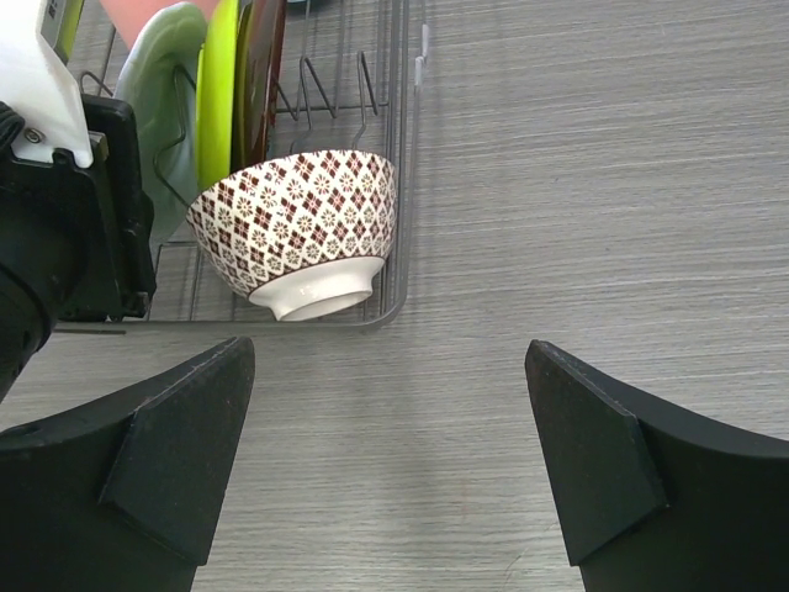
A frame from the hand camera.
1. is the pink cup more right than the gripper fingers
nope
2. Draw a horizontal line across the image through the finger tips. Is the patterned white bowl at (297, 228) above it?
yep
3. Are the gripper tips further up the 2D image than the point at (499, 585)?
yep
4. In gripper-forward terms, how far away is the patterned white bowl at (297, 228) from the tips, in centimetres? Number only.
8.7
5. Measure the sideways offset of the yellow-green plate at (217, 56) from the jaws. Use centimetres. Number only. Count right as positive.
-8.8
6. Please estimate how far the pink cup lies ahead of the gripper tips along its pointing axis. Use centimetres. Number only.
25.7
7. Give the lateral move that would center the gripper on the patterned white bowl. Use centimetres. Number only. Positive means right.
-4.4
